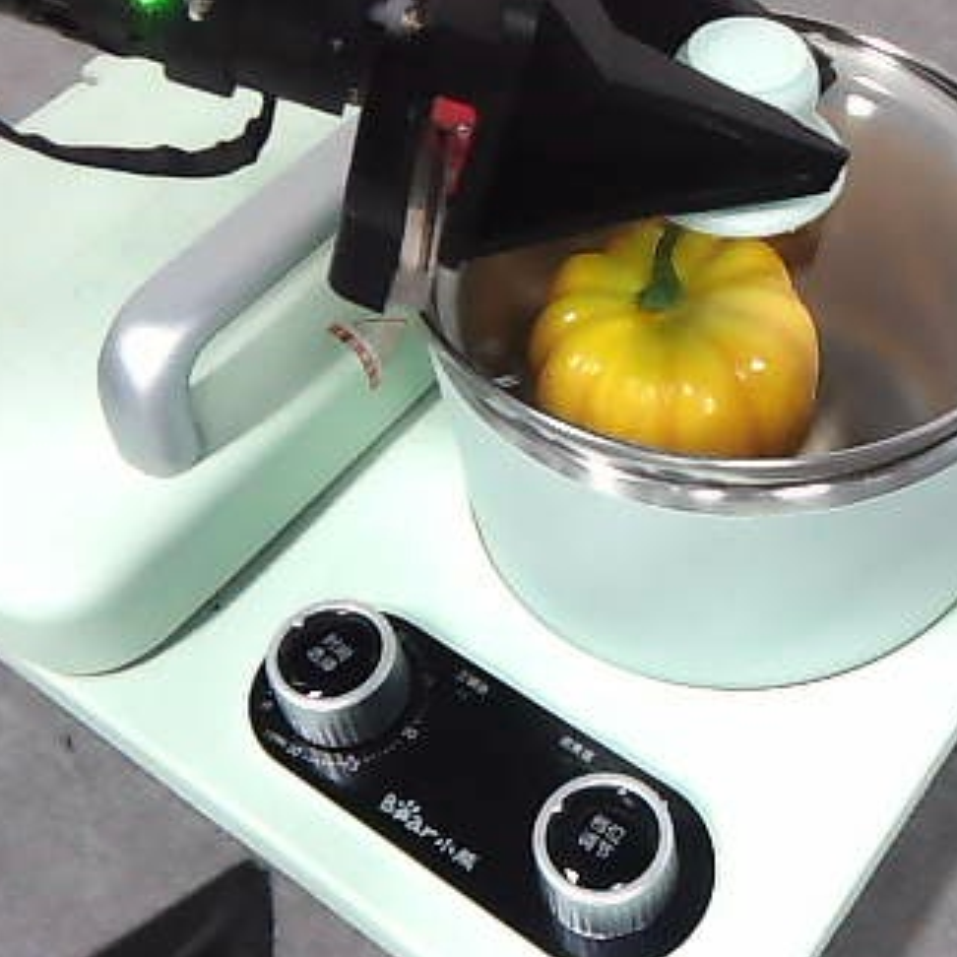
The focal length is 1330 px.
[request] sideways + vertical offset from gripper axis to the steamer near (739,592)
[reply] right 28 mm; down 42 mm
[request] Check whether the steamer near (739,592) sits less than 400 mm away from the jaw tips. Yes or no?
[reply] yes
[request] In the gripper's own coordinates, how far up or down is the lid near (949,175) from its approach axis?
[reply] up 46 mm
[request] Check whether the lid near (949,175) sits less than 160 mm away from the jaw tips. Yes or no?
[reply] no
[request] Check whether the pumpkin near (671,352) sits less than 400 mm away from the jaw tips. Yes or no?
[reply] yes
